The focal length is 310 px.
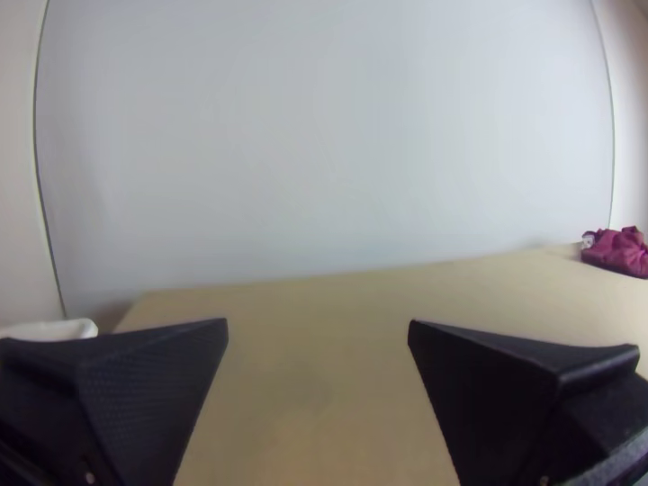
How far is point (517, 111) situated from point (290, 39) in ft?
2.00

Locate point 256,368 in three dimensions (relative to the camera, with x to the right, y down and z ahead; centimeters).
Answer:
(-7.5, 14.0, 32.2)

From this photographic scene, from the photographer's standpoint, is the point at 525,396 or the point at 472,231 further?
the point at 472,231

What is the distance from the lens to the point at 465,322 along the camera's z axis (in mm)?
384

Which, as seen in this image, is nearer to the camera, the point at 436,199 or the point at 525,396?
the point at 525,396

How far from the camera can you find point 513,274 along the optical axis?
52.0 centimetres

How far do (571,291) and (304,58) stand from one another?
0.69 m

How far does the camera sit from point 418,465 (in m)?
0.19

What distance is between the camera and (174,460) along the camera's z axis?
0.202 feet

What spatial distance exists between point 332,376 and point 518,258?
0.53 metres

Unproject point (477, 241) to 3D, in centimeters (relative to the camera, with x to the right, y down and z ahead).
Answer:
(40.3, -0.5, 74.7)

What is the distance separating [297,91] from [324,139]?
0.390ft

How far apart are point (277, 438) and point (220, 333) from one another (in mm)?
188

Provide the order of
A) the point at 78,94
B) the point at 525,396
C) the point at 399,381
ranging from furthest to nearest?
the point at 78,94, the point at 399,381, the point at 525,396

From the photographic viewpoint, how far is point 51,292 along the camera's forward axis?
23.70 inches

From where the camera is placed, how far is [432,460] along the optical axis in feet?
0.62

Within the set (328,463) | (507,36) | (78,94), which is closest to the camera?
(328,463)

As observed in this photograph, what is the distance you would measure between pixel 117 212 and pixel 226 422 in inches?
22.21

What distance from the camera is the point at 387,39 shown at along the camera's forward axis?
578mm

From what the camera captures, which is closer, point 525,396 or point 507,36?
point 525,396

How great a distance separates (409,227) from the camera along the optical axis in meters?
0.70

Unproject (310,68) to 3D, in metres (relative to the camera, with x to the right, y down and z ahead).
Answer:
(-0.025, -0.365, 0.577)

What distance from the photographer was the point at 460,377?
0.07 metres
